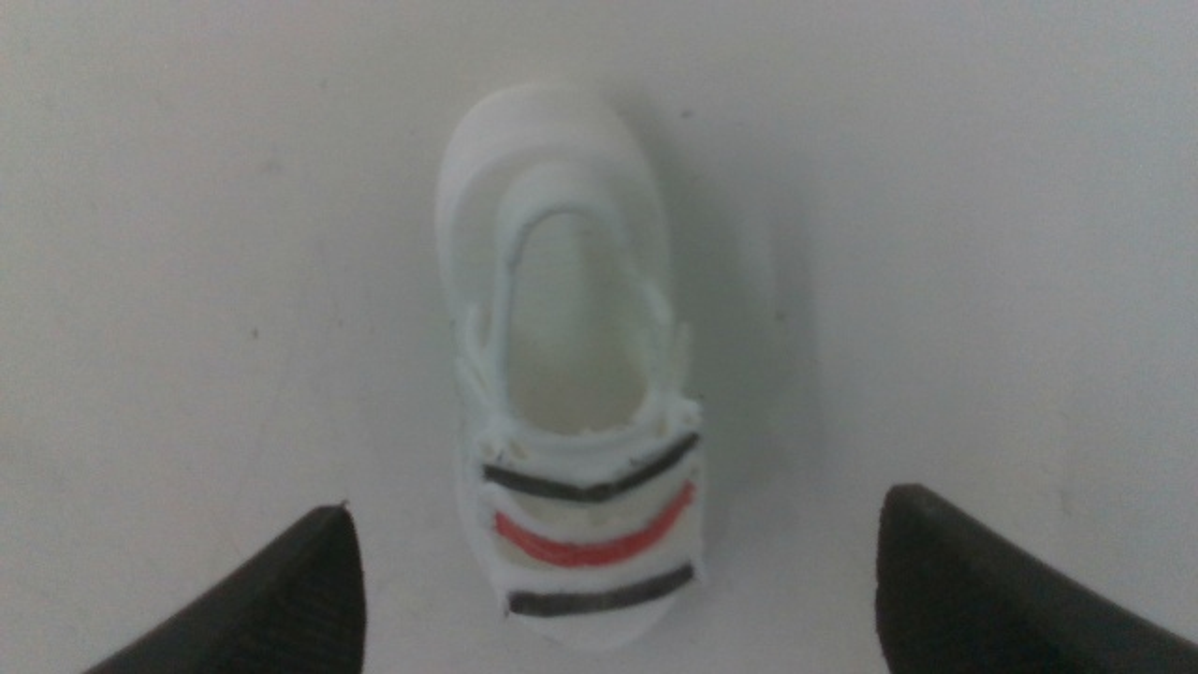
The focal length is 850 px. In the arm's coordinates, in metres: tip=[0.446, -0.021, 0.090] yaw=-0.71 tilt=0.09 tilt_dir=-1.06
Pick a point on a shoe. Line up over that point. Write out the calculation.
Shoe: at (581, 457)
Where the gripper would land: (592, 346)
Error right in the picture: about -0.004 m
Error up in the picture: about -0.015 m
Picture right, in the arm's axes = (cos(yaw), sin(yaw)) = (cos(-0.71), sin(-0.71)) = (0.758, -0.652)
Picture up, in the arm's axes = (-sin(yaw), cos(yaw)) = (0.652, 0.758)
Move = error right * picture right + error up * picture up = -0.004 * (0.758, -0.652) + (-0.015) * (0.652, 0.758) = (-0.013, -0.009) m
Goal = tip + move = (0.446, -0.021) + (-0.013, -0.009) = (0.433, -0.030) m
Distance to move = sqrt((-0.013)^2 + (-0.009)^2) = 0.016 m
Already lined up (within 0.02 m)? 0.016 < 0.02, so yes
